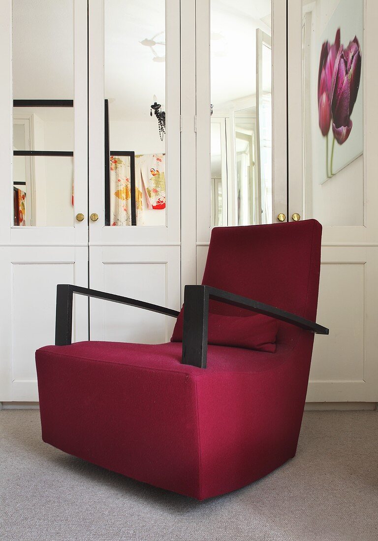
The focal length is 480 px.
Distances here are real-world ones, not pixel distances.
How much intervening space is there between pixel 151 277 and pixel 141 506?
47.6 inches

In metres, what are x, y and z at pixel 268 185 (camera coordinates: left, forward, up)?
(-0.39, 2.36, 0.42)

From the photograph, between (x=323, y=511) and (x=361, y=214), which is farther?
(x=361, y=214)

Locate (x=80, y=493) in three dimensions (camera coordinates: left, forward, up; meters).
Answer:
(0.31, 1.38, -0.65)

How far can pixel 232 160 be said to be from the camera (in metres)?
2.35

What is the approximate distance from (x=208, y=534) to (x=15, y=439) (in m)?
1.03

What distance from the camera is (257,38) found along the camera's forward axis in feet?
7.68

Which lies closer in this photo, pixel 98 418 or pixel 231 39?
pixel 98 418

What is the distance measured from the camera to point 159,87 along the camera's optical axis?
236 cm

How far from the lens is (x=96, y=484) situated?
4.75ft

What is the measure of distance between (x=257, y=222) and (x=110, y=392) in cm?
129

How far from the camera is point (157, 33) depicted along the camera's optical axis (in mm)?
2348

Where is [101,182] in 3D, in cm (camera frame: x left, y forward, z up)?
(43, 236, 43)

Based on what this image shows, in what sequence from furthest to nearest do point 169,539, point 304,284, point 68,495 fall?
1. point 304,284
2. point 68,495
3. point 169,539

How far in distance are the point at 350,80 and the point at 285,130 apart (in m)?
0.40

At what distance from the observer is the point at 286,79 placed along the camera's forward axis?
233 cm

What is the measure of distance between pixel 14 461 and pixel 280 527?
951 millimetres

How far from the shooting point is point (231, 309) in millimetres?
1881

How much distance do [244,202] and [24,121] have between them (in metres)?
1.16

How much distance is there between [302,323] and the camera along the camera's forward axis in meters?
1.51

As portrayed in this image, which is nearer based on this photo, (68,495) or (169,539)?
(169,539)

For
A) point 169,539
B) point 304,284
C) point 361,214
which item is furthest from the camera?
point 361,214

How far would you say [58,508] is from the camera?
128cm
